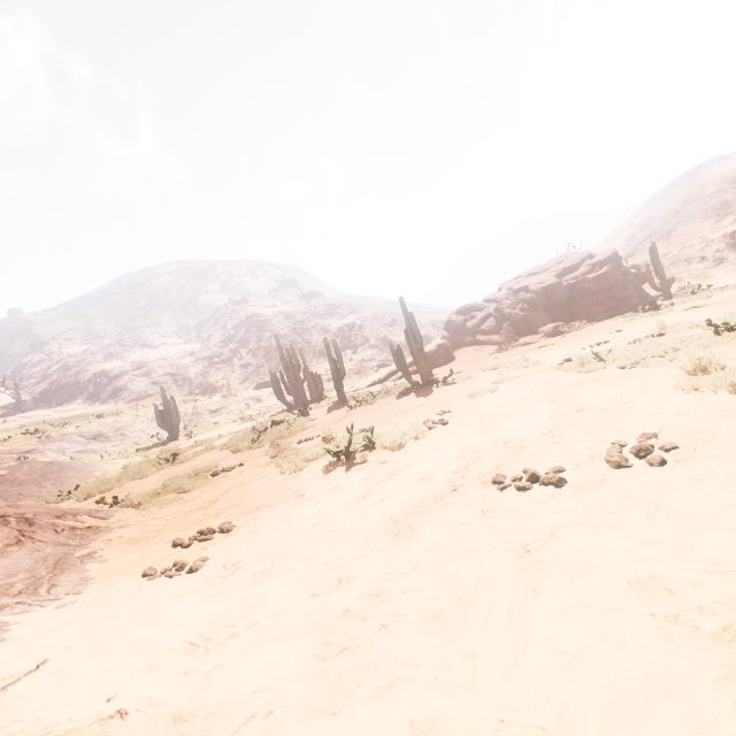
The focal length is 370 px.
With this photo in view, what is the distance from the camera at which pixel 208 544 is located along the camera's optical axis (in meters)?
4.65

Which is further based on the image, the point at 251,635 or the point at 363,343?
the point at 363,343

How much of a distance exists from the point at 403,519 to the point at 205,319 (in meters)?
82.0

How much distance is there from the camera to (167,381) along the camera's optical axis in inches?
2211

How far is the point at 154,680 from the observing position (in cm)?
209

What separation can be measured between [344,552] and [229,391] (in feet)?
169

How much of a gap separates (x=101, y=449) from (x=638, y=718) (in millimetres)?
33767

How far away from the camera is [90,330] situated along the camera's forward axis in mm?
75938

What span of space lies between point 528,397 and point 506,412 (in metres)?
0.94

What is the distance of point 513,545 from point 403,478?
230cm

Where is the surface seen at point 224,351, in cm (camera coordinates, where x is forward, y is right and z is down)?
(6244, -2429, -283)

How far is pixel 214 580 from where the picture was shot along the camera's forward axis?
3.44 m

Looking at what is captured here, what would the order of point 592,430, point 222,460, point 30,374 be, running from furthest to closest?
1. point 30,374
2. point 222,460
3. point 592,430

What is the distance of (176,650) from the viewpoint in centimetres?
239

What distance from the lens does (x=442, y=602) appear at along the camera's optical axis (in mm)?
2371

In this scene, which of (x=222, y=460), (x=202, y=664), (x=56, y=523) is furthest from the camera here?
(x=222, y=460)

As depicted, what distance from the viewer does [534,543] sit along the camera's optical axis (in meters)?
2.69

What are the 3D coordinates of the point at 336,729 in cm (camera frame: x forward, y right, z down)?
(168, -14, 165)

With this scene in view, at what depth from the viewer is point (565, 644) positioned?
1.80 meters

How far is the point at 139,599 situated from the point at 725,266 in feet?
123

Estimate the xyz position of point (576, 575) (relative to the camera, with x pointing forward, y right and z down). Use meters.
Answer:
(2.27, 1.29, 1.28)

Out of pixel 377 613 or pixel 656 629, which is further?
pixel 377 613

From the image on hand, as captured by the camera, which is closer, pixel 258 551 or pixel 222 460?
pixel 258 551
